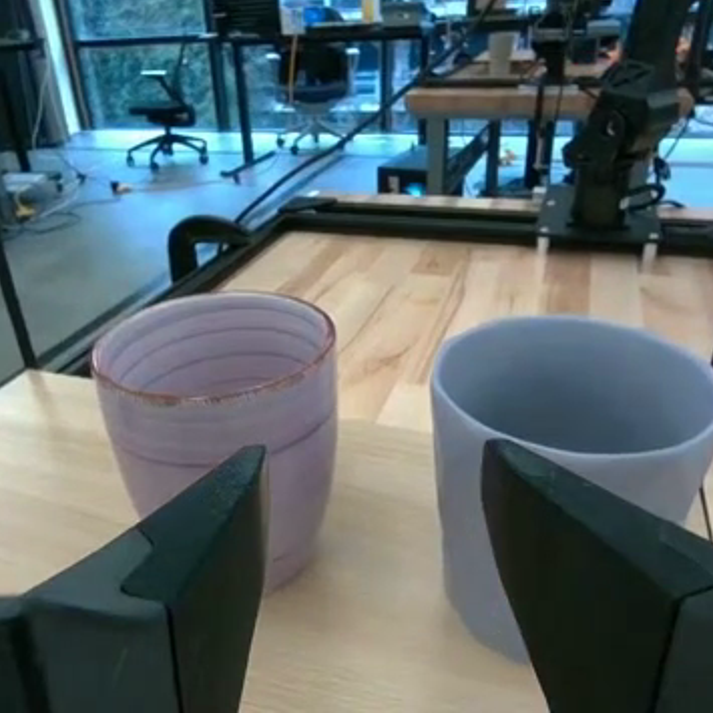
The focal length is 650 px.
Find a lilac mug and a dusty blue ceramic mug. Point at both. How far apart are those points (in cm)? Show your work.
Lilac mug: at (213, 368), depth ≈ 27.1 cm
Dusty blue ceramic mug: at (571, 384), depth ≈ 24.7 cm
Offset across the image ≈ 14.0 cm
Depth offset = 27.1 - 24.7 = 2.4 cm
Total distance = sqrt(offset across the image^2 + depth offset^2) = sqrt(14.0^2 + 2.4^2) = 14.2 cm
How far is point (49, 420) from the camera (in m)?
0.39
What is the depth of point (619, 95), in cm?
64.7
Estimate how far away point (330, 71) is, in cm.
471.4
